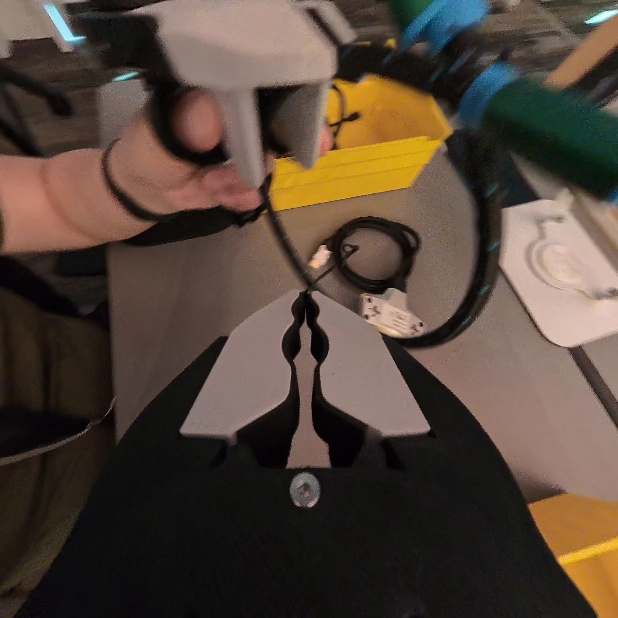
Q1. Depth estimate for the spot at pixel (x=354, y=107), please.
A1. Around 47.2cm

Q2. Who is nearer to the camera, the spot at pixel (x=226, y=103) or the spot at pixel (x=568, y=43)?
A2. The spot at pixel (x=226, y=103)

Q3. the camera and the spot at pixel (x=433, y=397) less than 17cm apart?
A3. Yes

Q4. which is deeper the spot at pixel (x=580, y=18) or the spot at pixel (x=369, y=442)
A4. The spot at pixel (x=580, y=18)

